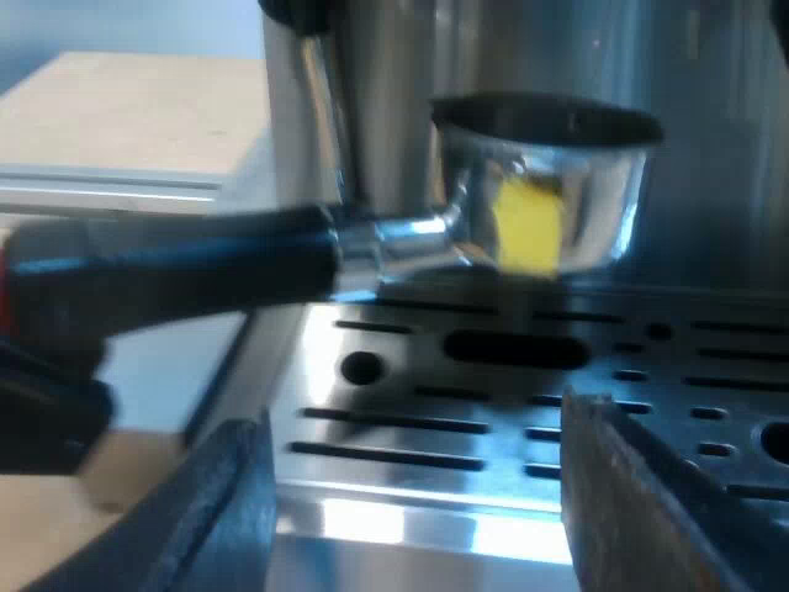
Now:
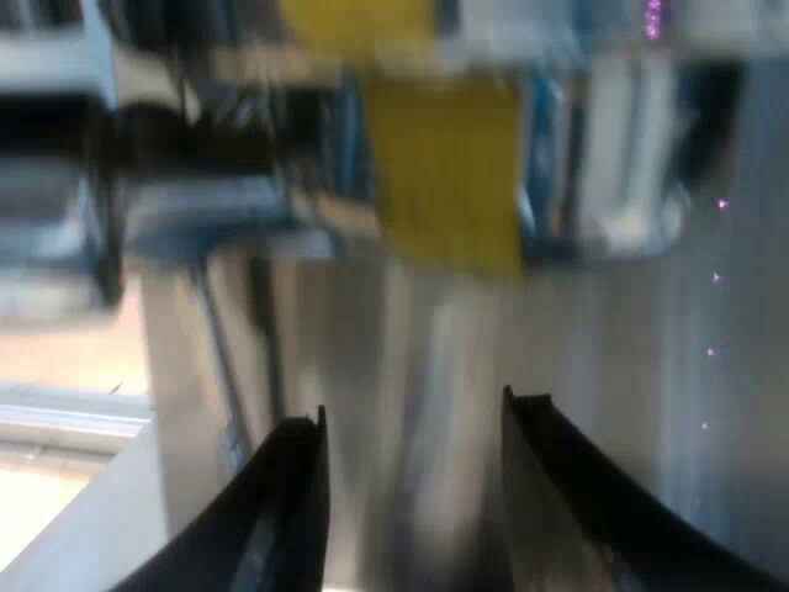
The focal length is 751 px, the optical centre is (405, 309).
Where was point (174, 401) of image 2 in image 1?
[281, 164]
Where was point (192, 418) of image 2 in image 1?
[294, 176]
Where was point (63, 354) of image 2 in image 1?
[92, 159]
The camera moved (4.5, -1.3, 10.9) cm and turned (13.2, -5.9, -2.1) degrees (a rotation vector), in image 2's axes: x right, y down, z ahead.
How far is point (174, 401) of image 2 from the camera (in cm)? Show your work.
Match in image 1: (281, 164)
Lens distortion: small
Corrected for the turn = (281, 164) rotated by (-13.2, 5.9, 2.1) degrees = (363, 337)
Shift in x = 363 - 174 = 189 px
Pixels from centre = 363 - 405 = -42 px
Depth = (focal length * move right - pixels from centre * move ahead) / shift = (751 * 4.5 - (-42) * 10.9) / 189 = (3379.5 - (-457.8)) / 189 = 3837.3 / 189 = 20.3 cm
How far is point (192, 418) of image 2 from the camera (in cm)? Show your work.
Match in image 1: (294, 176)
Lens distortion: small
Corrected for the turn = (294, 176) rotated by (-13.2, 5.9, 2.1) degrees = (375, 348)
Shift in x = 375 - 192 = 183 px
Pixels from centre = 375 - 405 = -30 px
Depth = (focal length * move right - pixels from centre * move ahead) / shift = (751 * 4.5 - (-30) * 10.9) / 183 = (3379.5 - (-327)) / 183 = 3706.5 / 183 = 20.3 cm
